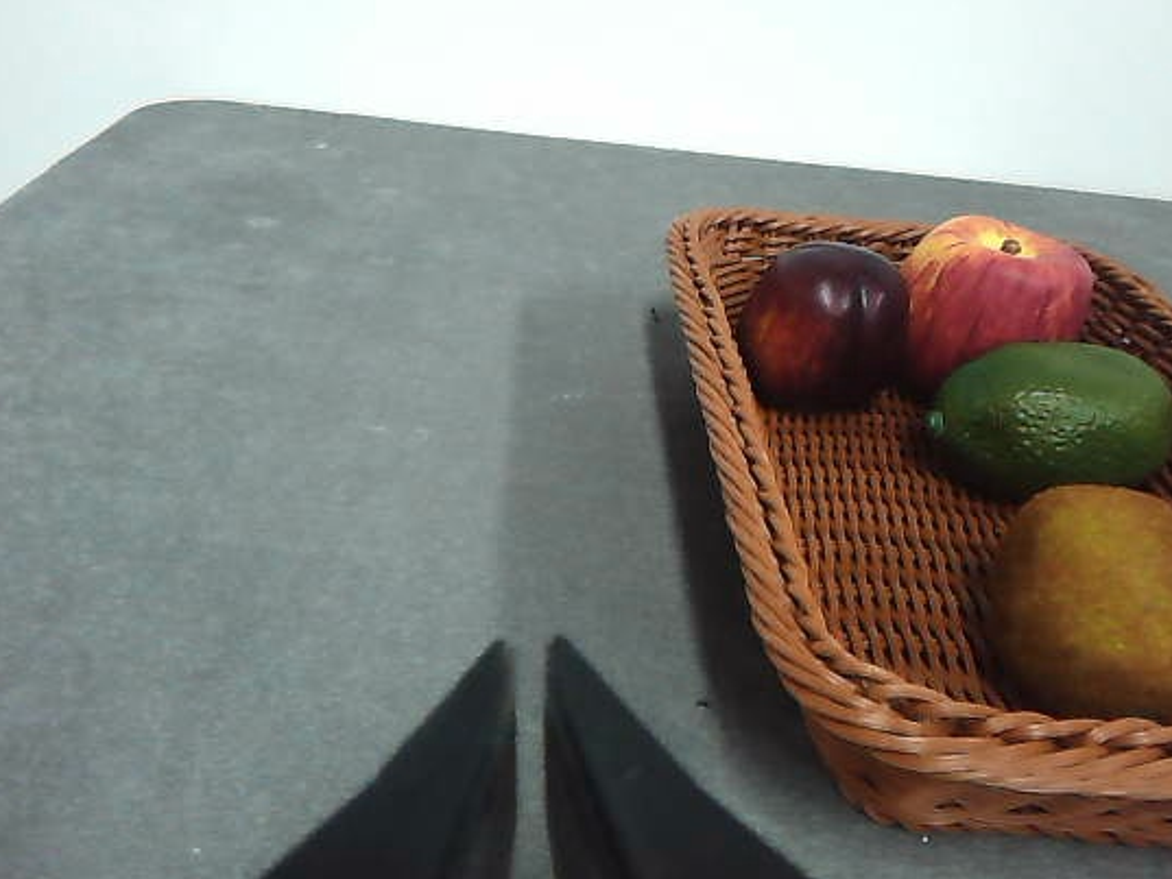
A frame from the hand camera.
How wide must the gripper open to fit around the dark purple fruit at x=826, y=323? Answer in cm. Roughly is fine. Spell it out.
six centimetres
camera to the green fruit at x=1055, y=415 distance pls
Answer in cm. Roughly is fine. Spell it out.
thirty-two centimetres
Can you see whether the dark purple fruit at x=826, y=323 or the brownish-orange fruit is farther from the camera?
the dark purple fruit
